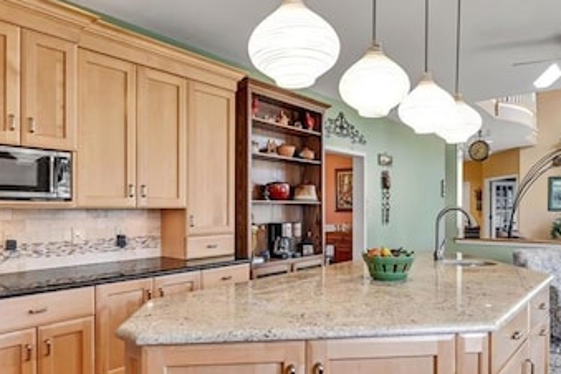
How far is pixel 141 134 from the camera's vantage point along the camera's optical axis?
3.29 metres

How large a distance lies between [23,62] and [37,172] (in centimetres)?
59

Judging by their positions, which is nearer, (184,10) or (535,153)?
(184,10)

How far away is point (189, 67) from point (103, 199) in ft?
3.84

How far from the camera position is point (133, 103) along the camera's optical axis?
127 inches

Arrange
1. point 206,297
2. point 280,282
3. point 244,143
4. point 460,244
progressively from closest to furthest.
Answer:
point 206,297
point 280,282
point 244,143
point 460,244

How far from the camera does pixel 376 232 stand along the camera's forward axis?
5939 mm

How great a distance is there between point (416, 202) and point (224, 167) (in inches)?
151

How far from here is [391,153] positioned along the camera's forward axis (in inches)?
249

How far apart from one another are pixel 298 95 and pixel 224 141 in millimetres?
1013

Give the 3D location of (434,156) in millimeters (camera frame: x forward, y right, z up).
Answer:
(7289, 2397, 459)

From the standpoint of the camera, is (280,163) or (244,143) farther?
(280,163)

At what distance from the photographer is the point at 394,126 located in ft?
21.1

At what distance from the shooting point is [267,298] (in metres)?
1.87

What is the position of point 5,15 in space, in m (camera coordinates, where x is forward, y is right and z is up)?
(2.59, -1.39, 0.87)

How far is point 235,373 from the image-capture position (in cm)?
142

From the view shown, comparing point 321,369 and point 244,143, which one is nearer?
point 321,369

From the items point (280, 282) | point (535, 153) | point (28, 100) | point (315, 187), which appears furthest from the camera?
point (535, 153)

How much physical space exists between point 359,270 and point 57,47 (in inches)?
83.8

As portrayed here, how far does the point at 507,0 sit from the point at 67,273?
124 inches

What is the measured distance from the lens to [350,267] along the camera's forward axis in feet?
9.42

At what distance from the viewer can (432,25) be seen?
3412 mm

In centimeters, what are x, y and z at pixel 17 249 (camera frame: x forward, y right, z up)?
(294, -157, -38)
